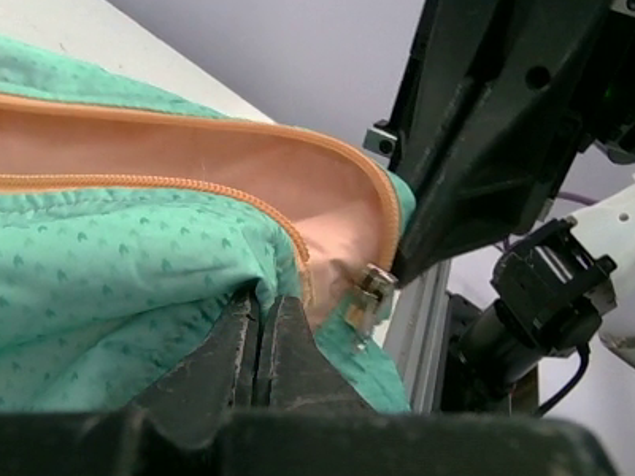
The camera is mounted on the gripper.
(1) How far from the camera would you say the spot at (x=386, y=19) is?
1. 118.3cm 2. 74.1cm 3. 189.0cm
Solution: 2
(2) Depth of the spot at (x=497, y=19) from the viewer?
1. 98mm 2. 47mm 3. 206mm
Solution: 3
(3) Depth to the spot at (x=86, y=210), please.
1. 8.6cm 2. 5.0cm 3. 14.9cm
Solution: 3
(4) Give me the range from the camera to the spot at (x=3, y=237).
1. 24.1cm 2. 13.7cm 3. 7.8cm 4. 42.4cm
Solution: 2
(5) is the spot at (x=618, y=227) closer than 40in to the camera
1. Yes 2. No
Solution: 1
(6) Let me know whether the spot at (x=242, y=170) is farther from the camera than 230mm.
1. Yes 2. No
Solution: 2
